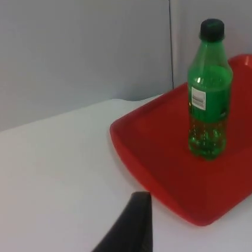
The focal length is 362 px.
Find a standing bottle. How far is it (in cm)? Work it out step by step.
Pixel: (209, 95)
Opposite edges: (188, 89), (230, 89)
Span in pixels = 230 - 188 = 42 px
Real span ~ 5.8 cm
Depth = focal length * real span / span in pixels = 362 * 5.8 / 42 = 50.0 cm
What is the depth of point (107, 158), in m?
0.617
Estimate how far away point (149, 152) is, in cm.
61.4
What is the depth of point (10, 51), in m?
0.573
